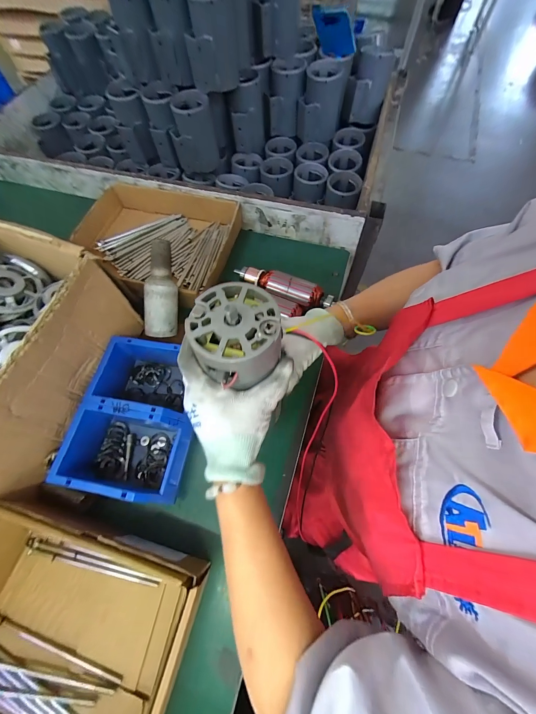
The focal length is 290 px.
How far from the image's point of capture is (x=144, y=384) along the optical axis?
1.581 feet

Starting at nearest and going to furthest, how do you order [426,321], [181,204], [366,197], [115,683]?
[426,321] < [115,683] < [366,197] < [181,204]

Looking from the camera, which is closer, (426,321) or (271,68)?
(426,321)

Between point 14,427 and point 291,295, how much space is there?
42.8 centimetres

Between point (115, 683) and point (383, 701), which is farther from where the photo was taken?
point (115, 683)

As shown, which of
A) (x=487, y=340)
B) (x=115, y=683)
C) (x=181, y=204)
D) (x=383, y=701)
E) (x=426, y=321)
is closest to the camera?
(x=383, y=701)

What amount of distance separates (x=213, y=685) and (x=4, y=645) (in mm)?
249

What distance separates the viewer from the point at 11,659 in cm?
32.9

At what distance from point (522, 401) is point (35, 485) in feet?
1.745

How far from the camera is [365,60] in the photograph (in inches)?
25.74

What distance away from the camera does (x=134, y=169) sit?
72.6cm

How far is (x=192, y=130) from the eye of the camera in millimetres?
624

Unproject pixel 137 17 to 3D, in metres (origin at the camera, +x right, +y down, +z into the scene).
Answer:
(-0.251, -0.653, 0.550)

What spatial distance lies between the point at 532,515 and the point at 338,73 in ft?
2.786

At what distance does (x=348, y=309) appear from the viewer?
0.381 metres

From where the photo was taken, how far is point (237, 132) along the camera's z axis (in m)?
0.680

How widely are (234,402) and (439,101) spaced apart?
2819mm

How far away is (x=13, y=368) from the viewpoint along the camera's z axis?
316 millimetres

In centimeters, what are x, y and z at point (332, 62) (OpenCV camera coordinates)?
(14.2, -64.6, 62.7)

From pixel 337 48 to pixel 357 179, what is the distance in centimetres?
40.1

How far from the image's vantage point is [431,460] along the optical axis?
0.202 meters

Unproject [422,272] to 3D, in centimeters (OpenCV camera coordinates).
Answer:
(21.4, -11.7, 39.5)

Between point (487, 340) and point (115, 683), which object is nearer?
point (487, 340)
